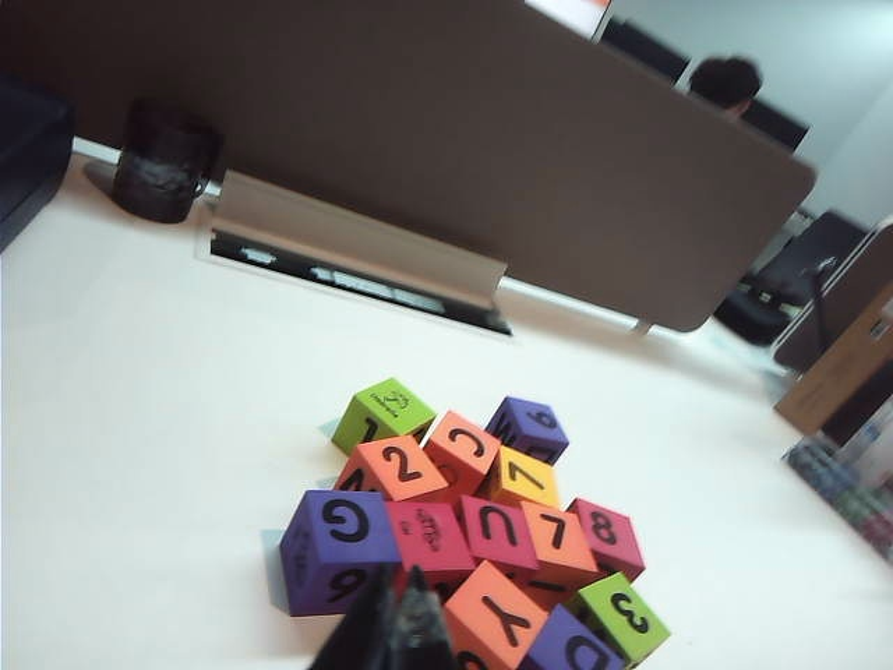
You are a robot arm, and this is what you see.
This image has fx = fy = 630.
fingertip-to-green block near x=385, y=411 lateral offset (centimetres) ... 4.9 to the left
approach-axis distance from the gripper tips to the green block near x=385, y=411 (centimetres) ... 32.5
lateral correction for the orange block near x=392, y=466 (centimetres) ... 3.8 to the left
